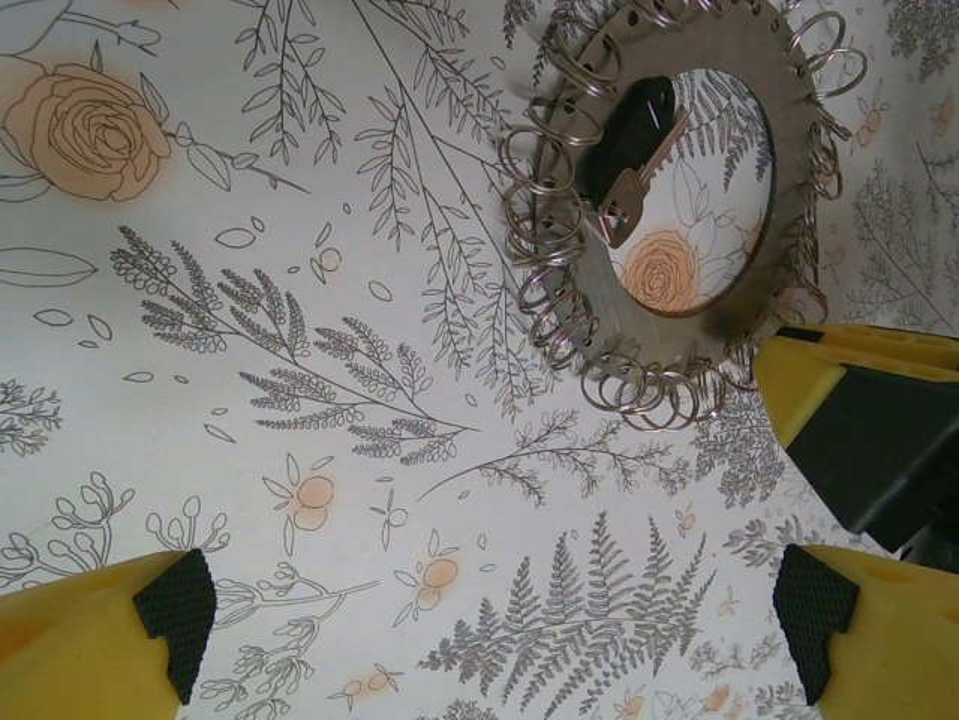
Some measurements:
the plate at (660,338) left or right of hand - Right.
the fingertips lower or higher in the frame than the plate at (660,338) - Lower.
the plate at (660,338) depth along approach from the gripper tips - 136 millimeters.
